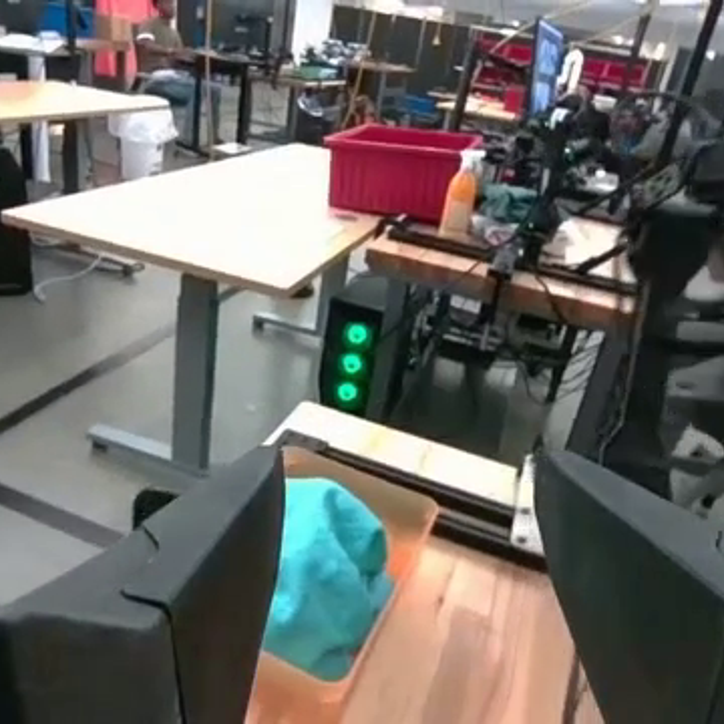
Q1. how far to the turquoise towel at (334, 590) from gripper tips in each direction
A1. 0.030 metres to the left, 0.287 metres down and 0.329 metres forward.

